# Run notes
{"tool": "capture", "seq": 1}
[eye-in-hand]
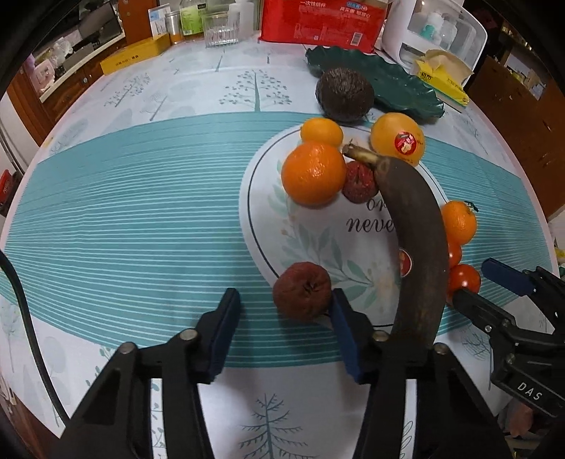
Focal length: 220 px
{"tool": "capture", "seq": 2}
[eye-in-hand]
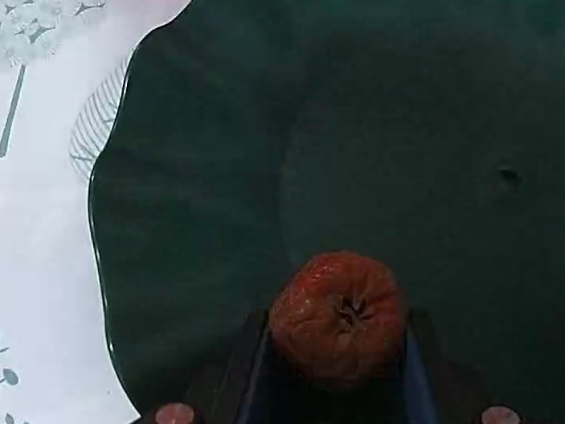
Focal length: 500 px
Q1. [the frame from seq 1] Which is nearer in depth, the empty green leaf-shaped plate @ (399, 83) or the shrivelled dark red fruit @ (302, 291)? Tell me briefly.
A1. Should be the shrivelled dark red fruit.

